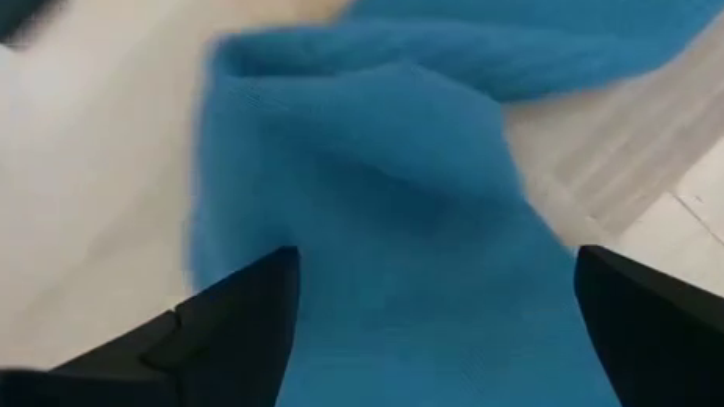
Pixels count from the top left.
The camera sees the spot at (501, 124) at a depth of 133 millimetres.
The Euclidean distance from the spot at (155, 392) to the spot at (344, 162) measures 77 millimetres.
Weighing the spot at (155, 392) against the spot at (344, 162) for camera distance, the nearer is the spot at (155, 392).
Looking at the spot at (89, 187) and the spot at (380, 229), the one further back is the spot at (89, 187).
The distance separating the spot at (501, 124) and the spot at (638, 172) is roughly 48 millimetres.
